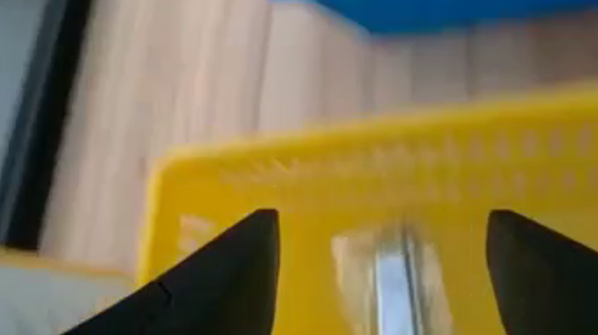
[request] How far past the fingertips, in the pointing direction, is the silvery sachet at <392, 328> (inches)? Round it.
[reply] 2
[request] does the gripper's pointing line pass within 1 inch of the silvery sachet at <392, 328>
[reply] No.
